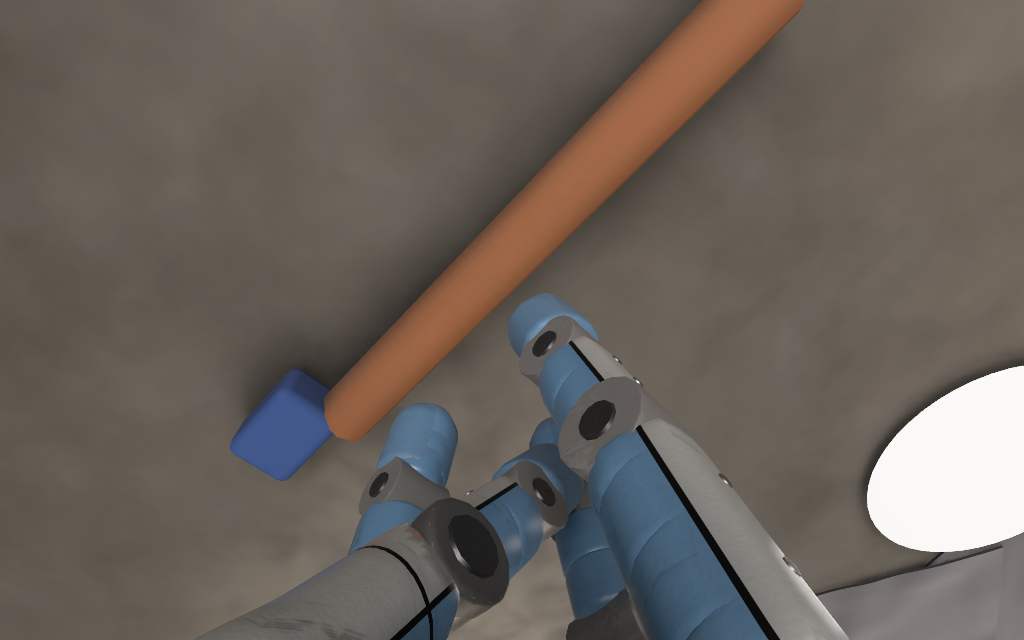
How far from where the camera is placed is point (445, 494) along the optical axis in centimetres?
12.1

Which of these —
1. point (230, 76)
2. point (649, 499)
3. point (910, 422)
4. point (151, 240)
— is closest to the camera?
point (649, 499)

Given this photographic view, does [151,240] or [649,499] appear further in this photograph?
[151,240]

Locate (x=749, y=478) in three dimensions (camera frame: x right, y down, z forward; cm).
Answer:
(9.8, 6.6, 24.0)

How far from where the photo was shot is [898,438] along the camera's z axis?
0.227m

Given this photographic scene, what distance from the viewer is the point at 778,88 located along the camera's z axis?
0.166m

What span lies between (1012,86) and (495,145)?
15.2 cm

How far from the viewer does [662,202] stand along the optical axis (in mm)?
180

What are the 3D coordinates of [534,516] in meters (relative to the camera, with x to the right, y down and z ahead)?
(0.004, 0.032, 0.094)

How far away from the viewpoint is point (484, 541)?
0.256ft

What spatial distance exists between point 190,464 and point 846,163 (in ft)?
0.820

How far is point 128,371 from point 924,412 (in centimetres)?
29.0

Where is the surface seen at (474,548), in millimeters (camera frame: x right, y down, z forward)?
(-5, 30, 76)

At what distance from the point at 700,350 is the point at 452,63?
0.415ft

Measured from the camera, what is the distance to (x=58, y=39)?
5.89 inches

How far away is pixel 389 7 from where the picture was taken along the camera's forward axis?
150 mm

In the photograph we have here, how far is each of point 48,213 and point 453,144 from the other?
0.121 m

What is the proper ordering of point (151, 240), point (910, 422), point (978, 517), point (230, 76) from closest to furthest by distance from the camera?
1. point (230, 76)
2. point (151, 240)
3. point (910, 422)
4. point (978, 517)

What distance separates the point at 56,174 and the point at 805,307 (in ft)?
0.781

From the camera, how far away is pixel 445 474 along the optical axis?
0.126 m

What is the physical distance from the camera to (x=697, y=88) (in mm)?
146

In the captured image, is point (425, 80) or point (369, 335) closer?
point (425, 80)

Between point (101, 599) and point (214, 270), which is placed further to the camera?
point (101, 599)
